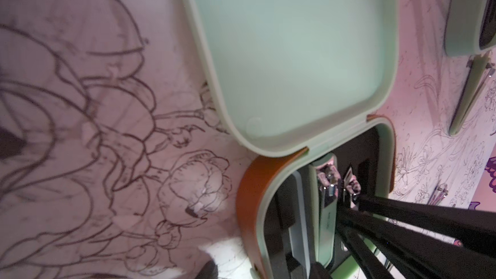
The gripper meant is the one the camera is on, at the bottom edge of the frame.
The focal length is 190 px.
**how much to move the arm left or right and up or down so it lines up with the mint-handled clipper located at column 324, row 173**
right by 1.2 inches; up by 1.5 inches

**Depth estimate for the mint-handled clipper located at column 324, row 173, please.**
3.9 inches

